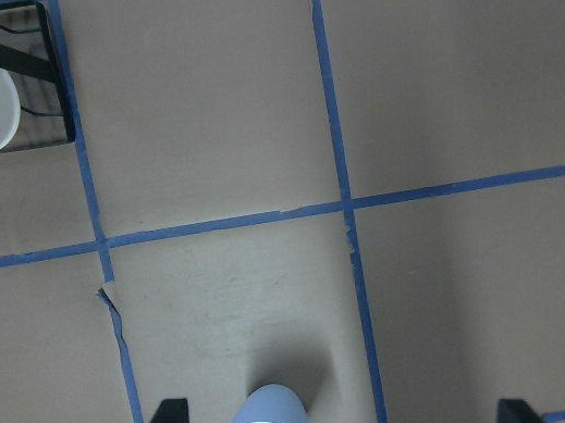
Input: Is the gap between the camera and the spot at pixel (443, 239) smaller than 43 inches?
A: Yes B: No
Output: A
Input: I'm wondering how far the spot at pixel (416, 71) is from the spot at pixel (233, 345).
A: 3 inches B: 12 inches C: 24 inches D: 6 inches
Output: B
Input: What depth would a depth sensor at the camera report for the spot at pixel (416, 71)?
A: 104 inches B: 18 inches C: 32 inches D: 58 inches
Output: B
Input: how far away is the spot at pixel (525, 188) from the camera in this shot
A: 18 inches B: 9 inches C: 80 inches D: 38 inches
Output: A
